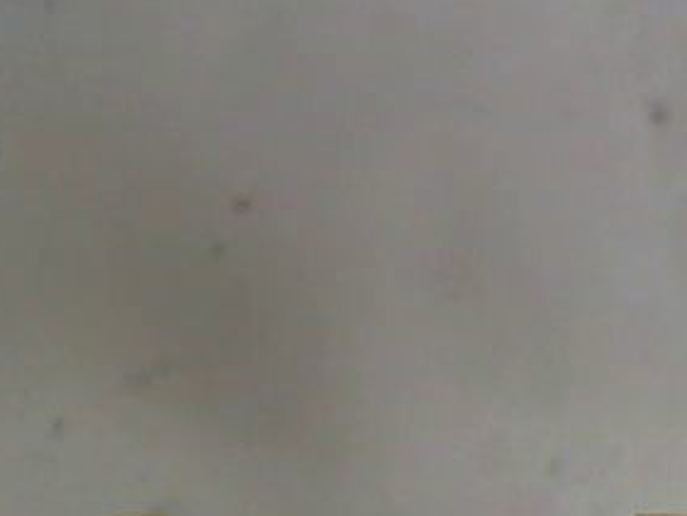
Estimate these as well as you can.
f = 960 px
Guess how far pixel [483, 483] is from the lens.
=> Pixel [483, 483] sits about 17.2 cm away.
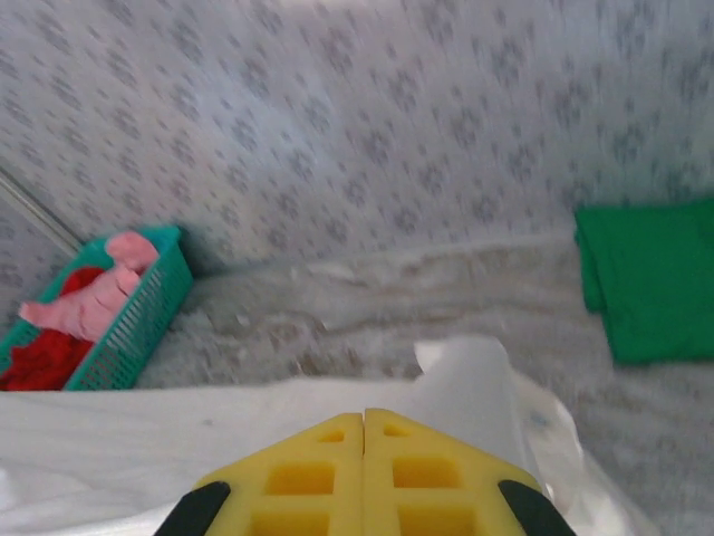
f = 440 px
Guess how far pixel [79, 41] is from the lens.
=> Pixel [79, 41] sits about 54.7 cm away.
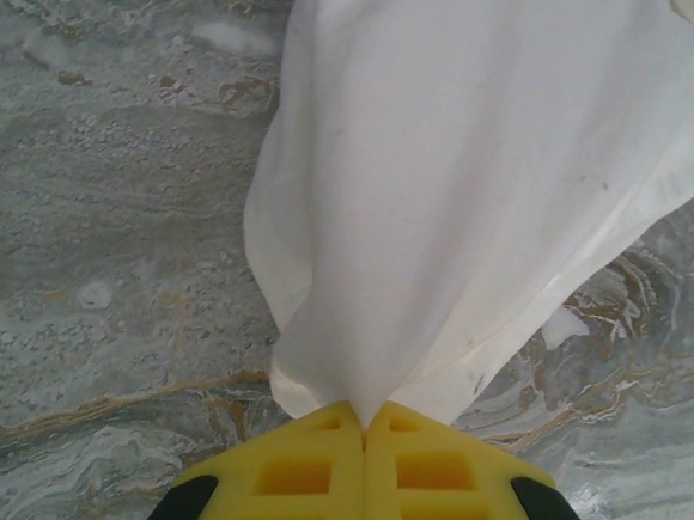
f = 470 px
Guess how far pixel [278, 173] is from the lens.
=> Pixel [278, 173] sits about 16.6 cm away.
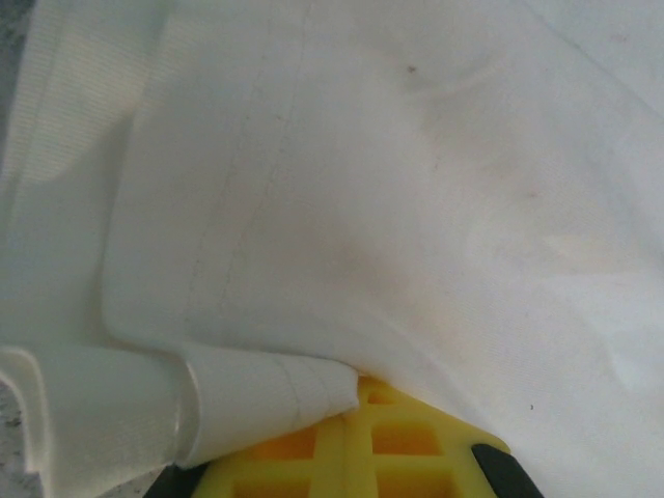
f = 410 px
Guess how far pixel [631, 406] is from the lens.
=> Pixel [631, 406] sits about 15.0 cm away.
